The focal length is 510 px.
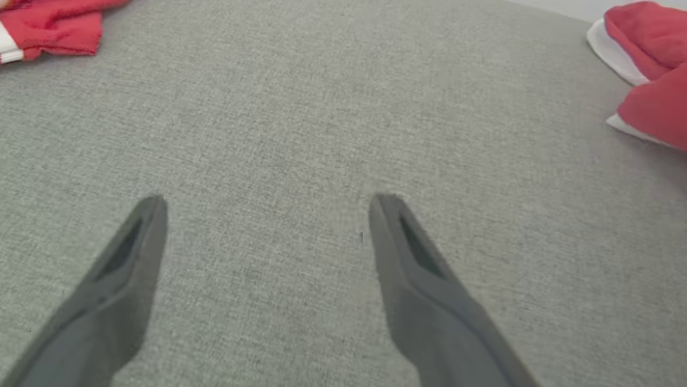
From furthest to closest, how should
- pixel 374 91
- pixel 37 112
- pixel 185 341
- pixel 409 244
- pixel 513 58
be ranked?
pixel 513 58 > pixel 374 91 > pixel 37 112 > pixel 185 341 > pixel 409 244

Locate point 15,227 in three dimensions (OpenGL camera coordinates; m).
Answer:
(-0.127, -0.013, -0.178)

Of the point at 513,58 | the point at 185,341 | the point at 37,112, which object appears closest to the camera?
the point at 185,341

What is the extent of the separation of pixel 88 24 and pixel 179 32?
0.05 metres

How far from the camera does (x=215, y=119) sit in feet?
0.78

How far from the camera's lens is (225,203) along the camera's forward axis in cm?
20.6

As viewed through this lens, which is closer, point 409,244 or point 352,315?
point 409,244

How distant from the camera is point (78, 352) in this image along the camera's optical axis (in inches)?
2.62

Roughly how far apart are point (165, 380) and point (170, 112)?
5.01 inches

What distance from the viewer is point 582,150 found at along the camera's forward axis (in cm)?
27.8

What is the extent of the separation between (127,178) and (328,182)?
8.7 centimetres

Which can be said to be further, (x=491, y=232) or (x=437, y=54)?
(x=437, y=54)

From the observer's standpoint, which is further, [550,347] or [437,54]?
[437,54]

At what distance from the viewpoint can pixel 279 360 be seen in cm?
17.2

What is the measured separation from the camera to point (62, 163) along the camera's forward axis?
201 mm

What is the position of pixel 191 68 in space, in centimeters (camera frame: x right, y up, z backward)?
(-8.0, 6.6, -25.9)

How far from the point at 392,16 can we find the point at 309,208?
0.20 m

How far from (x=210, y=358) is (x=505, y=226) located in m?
0.14

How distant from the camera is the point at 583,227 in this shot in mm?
240

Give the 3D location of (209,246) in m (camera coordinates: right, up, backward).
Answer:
(-0.052, -0.021, -0.192)

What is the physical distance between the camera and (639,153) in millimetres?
290

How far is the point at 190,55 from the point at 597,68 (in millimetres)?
268

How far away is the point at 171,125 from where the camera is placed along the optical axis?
0.23 meters
